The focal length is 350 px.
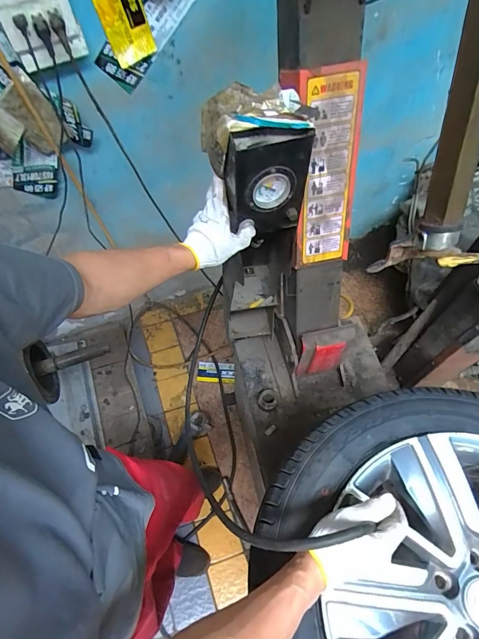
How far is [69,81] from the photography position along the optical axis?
78.6 cm

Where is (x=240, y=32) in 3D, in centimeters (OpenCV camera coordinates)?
(-0.1, -62.5, 84.9)

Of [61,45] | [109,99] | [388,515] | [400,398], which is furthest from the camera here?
[109,99]

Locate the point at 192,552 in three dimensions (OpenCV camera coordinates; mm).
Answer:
(-170, 849, 1196)

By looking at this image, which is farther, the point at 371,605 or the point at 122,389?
the point at 122,389

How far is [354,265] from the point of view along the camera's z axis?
1.820 m

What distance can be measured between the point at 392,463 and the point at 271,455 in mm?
427

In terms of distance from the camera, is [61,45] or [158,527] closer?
[158,527]

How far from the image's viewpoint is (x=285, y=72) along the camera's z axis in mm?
611

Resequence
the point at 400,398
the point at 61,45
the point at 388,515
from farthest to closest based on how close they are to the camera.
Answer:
1. the point at 61,45
2. the point at 400,398
3. the point at 388,515

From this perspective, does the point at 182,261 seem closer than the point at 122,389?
Yes

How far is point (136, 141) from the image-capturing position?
1009mm

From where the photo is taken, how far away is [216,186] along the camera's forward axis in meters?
0.621

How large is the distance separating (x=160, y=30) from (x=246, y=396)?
2.900 ft

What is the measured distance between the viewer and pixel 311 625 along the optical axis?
1.426 feet

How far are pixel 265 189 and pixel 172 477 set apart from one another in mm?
635

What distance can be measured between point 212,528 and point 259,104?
1.333 meters

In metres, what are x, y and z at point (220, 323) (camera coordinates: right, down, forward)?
(-0.090, 0.025, 1.675)

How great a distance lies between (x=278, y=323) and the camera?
103.2cm

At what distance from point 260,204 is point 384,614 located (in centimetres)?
62.0

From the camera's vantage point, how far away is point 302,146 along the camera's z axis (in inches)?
20.57

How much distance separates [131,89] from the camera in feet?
2.970

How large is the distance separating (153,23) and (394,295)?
134.0 cm
